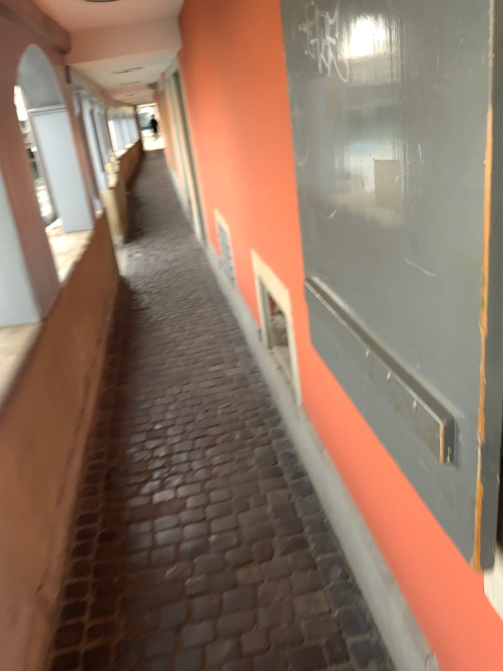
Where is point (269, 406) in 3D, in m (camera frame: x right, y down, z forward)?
(0.10, 0.41, 2.96)

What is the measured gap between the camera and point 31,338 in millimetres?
2305

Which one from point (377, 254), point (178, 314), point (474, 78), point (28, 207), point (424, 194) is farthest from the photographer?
point (178, 314)

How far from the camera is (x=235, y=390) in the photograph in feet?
10.5

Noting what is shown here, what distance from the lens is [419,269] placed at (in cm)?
80

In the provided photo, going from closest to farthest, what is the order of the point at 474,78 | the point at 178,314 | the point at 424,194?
the point at 474,78, the point at 424,194, the point at 178,314

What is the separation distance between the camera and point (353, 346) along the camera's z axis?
1.12 meters

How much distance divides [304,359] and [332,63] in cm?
133

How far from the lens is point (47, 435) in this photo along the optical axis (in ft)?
6.91

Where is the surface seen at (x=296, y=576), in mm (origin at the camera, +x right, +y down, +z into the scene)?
(153, 830, 1881)

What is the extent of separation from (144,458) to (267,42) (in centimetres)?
185

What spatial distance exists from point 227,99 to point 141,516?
2.04 meters

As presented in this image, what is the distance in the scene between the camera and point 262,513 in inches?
86.7

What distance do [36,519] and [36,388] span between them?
0.51 metres

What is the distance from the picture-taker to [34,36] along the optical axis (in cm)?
310

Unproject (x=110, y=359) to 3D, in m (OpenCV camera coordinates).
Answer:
(-0.95, 0.21, 3.83)

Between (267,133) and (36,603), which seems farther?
(267,133)

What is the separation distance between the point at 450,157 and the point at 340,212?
1.54ft

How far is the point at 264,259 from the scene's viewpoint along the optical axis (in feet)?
8.87

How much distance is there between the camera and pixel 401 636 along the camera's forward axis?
1.50 metres

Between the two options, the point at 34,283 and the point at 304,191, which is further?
the point at 34,283

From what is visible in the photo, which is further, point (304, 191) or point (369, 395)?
point (304, 191)

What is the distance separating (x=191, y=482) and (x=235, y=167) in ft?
5.40
